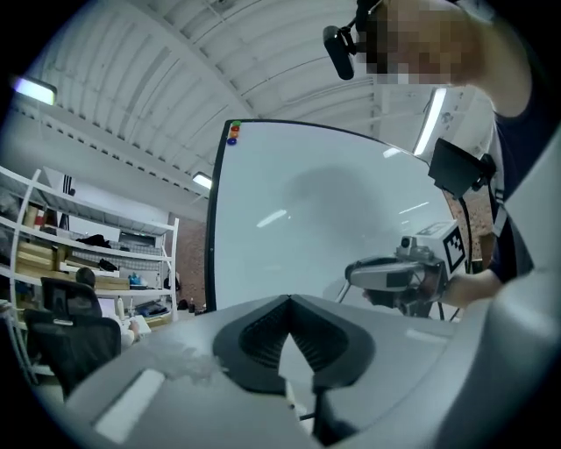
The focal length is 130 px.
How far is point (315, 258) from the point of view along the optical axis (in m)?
0.266

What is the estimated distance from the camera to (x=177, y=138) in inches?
49.36

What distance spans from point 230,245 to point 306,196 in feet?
0.654

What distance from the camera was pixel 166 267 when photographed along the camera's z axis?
3761 millimetres

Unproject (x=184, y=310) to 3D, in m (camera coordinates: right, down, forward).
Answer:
(-3.109, 2.658, 3.144)

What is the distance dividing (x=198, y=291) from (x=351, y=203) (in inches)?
182.99

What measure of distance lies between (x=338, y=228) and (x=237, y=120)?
1.516ft

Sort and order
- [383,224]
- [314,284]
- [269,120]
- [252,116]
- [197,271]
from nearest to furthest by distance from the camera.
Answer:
1. [314,284]
2. [383,224]
3. [269,120]
4. [252,116]
5. [197,271]

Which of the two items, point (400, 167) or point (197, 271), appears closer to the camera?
point (400, 167)

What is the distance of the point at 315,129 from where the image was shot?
40.6cm

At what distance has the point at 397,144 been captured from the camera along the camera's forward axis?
1665 mm

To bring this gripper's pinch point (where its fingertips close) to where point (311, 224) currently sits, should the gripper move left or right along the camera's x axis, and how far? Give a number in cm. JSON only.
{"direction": "right", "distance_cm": 5.3}

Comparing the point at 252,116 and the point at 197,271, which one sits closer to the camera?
the point at 252,116

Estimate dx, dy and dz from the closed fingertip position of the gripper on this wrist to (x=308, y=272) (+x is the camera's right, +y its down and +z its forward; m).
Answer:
(0.042, 0.040, 0.146)

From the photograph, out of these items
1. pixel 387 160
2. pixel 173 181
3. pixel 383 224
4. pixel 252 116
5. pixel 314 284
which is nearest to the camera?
pixel 314 284

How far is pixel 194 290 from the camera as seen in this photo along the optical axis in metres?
3.451

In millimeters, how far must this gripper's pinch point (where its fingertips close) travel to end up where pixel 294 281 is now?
147

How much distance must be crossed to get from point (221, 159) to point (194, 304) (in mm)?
4819

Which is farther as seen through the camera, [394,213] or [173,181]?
[173,181]

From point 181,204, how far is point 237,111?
6.609 ft

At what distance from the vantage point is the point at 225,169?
0.982 feet

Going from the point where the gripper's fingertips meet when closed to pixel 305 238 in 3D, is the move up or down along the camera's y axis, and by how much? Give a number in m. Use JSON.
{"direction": "up", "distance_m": 0.028}

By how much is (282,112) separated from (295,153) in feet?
4.737

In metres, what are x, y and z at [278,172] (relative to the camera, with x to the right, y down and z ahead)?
(-0.014, -0.135, 0.319)

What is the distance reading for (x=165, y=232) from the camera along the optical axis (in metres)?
1.571

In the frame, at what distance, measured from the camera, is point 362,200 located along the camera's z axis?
1.103 ft

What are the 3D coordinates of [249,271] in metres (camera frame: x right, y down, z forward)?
(-0.065, 0.086, 0.238)
